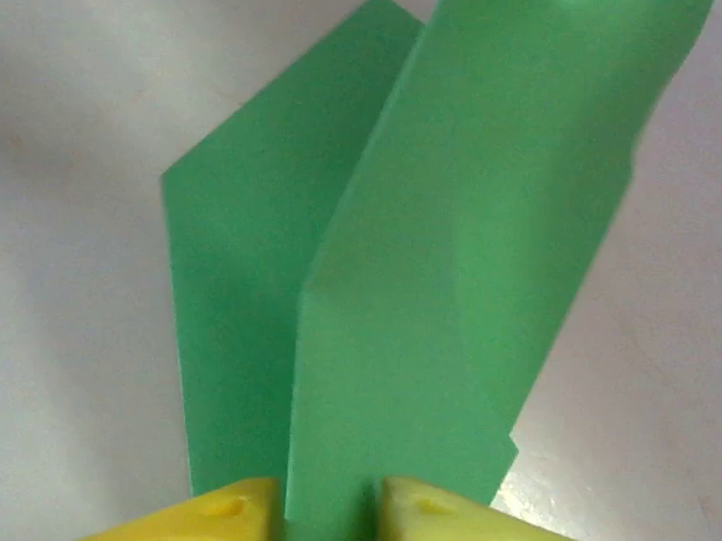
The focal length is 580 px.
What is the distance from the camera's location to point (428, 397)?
0.383 ft

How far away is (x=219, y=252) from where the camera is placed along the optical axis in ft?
0.423

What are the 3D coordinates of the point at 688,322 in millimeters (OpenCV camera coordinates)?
(92, 15, 166)

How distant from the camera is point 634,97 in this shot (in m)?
0.194

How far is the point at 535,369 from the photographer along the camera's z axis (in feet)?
0.470

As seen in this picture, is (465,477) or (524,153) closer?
(465,477)

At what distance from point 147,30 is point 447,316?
107 millimetres

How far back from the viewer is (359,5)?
18.1 cm

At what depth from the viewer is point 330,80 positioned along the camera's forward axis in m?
0.163

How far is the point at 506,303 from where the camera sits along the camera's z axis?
141 millimetres

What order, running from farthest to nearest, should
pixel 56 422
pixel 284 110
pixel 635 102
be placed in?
pixel 635 102
pixel 284 110
pixel 56 422

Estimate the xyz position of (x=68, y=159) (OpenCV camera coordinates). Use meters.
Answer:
(-0.066, -0.025, 0.127)

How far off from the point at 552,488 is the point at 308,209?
0.281ft

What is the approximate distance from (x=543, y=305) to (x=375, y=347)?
59mm

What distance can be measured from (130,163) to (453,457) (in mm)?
97

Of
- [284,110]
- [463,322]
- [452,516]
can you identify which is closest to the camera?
[452,516]

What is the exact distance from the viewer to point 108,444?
104 mm

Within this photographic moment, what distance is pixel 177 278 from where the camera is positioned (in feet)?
0.404

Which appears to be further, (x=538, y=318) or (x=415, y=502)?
(x=538, y=318)

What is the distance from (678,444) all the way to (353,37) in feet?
0.463

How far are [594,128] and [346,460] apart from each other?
0.424ft

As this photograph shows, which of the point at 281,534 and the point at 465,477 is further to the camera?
the point at 465,477

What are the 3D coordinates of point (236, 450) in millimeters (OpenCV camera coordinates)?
(-25, 36, 111)
